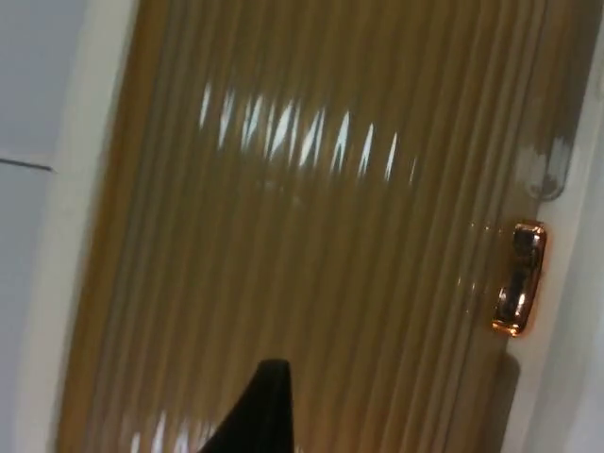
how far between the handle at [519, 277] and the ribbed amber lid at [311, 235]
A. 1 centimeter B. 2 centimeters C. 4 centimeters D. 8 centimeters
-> D.
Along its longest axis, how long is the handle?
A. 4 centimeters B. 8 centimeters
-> A.
